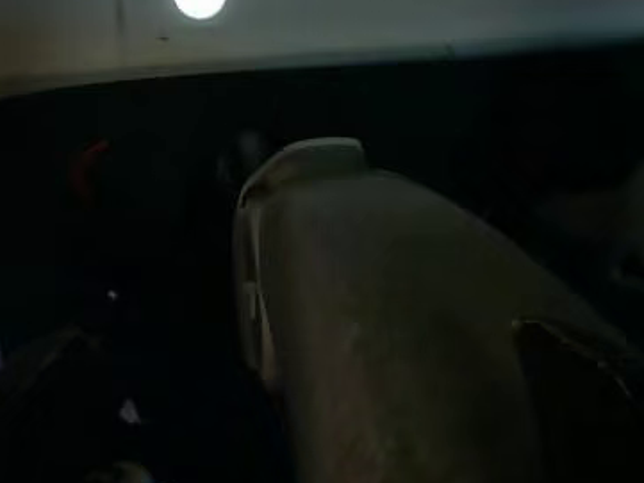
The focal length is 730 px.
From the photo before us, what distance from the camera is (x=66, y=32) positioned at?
1.724 ft

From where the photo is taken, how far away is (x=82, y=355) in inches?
3.86

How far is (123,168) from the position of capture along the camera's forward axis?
1.787ft

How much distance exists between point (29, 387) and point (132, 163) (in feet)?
1.588

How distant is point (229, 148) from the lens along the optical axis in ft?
1.841

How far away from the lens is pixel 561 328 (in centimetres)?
10.3

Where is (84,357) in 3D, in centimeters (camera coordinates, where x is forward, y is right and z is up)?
(9.9, -3.3, -1.6)

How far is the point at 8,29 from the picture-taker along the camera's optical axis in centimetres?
51.5

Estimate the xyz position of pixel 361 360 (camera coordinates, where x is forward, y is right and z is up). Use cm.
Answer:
(15.6, 0.8, -2.5)

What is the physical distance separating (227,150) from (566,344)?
482 millimetres

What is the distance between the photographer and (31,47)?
520 mm

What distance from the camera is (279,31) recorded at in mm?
555

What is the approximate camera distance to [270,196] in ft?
0.884

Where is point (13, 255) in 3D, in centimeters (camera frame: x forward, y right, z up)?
(53.4, -23.6, -1.1)
